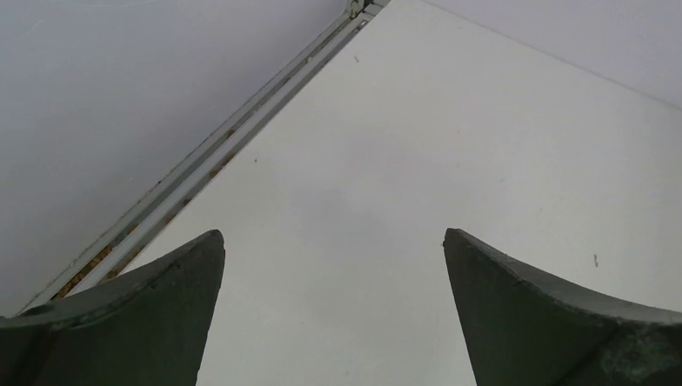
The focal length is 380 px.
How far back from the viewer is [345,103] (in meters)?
0.421

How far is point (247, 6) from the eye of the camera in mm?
371

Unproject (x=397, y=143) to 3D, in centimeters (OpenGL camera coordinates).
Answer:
(6.0, 5.3, -39.9)

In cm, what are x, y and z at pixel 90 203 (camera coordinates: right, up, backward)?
(-21.5, -0.9, -31.8)

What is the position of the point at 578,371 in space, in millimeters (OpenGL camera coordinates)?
(43, -32, -67)

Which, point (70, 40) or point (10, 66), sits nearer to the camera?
point (10, 66)

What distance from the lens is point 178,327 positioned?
0.106 m

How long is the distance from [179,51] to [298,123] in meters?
0.130

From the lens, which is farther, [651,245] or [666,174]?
[666,174]

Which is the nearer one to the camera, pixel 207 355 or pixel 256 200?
pixel 207 355

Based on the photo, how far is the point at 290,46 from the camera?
47.7 cm

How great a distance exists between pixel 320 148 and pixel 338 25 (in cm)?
25.4

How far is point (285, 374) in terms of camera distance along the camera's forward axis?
0.266 meters

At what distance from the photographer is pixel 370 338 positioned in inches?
11.28

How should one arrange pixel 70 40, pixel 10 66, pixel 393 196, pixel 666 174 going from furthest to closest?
pixel 666 174
pixel 393 196
pixel 70 40
pixel 10 66

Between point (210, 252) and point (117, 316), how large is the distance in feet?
0.179

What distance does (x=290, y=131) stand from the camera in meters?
0.390

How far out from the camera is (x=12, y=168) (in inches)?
9.69

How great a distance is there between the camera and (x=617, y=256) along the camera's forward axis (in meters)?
0.353

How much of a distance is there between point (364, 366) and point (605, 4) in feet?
1.615

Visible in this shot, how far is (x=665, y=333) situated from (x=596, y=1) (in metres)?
0.539

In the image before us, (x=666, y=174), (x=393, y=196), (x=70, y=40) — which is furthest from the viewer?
(x=666, y=174)

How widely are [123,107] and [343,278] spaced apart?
22.6cm
